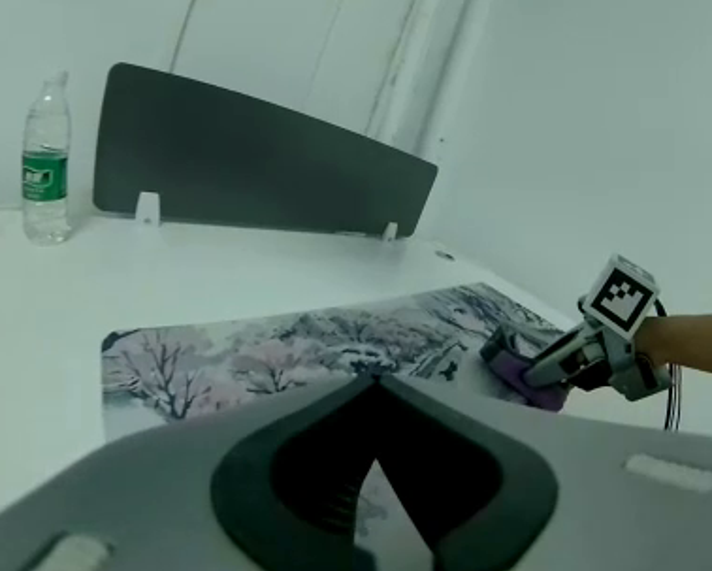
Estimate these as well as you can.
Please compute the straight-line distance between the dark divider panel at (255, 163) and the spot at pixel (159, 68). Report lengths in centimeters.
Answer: 26.7 cm.
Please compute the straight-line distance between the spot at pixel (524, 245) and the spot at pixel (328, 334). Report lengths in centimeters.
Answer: 76.0 cm.
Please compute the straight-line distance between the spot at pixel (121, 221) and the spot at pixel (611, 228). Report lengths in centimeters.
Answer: 116.9 cm.
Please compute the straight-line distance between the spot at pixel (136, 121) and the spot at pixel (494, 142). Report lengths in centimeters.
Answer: 98.4 cm.
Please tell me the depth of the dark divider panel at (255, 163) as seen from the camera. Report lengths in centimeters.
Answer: 48.5 cm.
